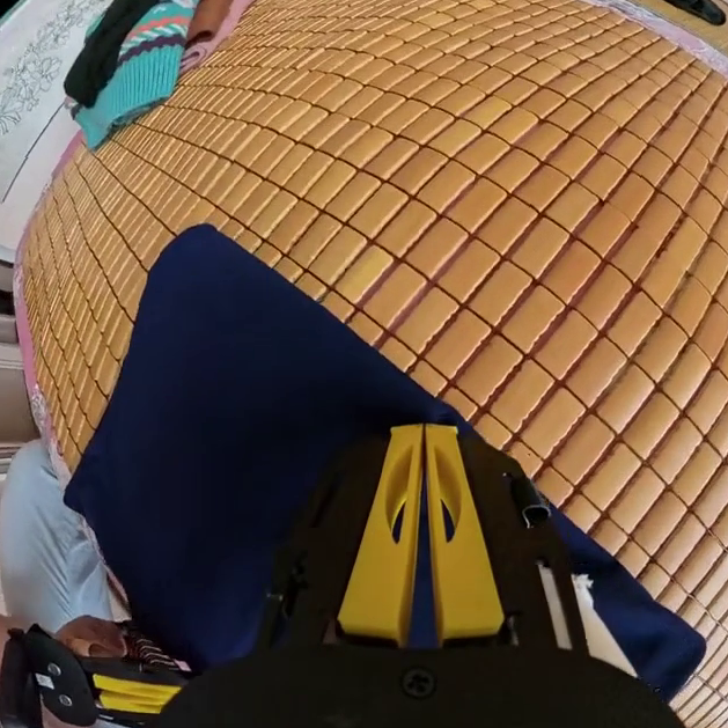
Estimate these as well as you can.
[INFO] shallower of the spot at pixel (507, 337) and the spot at pixel (377, 458): The spot at pixel (377, 458).
[INFO] the spot at pixel (326, 382) camera depth: 168mm.
[INFO] direct distance the spot at pixel (390, 279)–the spot at pixel (657, 240): 159mm.
[INFO] camera range to the spot at pixel (233, 222): 219mm.
[INFO] depth at the spot at pixel (303, 384): 171mm.
